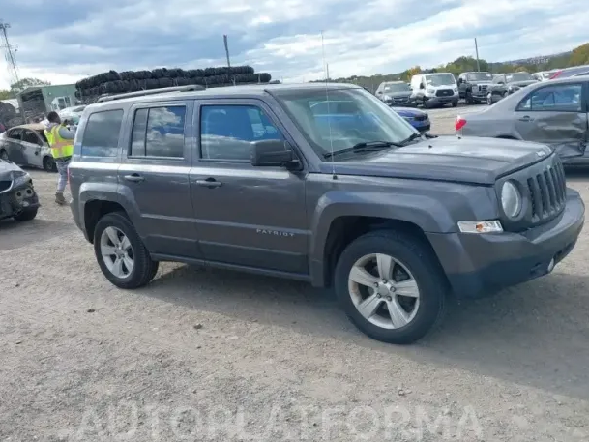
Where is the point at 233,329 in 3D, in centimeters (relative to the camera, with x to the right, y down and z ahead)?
(-48, 86, 508)

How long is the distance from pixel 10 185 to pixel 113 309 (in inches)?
209

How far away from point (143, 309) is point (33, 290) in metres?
1.65

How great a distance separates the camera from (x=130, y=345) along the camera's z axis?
493 centimetres

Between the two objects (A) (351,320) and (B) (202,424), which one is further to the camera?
(A) (351,320)

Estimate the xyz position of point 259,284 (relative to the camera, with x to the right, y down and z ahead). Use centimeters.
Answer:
(-33, 60, 605)

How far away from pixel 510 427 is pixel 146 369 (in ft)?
7.94

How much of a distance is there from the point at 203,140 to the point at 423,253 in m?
2.11

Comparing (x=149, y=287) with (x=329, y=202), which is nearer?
(x=329, y=202)

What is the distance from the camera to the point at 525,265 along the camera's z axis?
4141mm

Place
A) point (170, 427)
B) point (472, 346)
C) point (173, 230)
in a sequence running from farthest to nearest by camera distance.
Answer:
point (173, 230) → point (472, 346) → point (170, 427)

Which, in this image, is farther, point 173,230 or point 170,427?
point 173,230

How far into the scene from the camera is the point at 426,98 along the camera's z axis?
3097 cm

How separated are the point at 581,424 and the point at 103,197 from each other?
4.43 meters

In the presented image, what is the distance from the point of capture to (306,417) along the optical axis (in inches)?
145

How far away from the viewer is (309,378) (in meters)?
4.14

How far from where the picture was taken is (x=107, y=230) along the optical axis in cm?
621

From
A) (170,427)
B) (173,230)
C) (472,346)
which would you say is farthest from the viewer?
(173,230)

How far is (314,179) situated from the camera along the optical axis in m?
4.61

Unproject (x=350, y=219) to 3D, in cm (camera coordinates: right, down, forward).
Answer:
(40, -1, 461)

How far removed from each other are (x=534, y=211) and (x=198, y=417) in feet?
8.38

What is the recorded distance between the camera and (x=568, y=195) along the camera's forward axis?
16.6ft

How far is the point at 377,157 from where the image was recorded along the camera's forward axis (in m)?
4.67
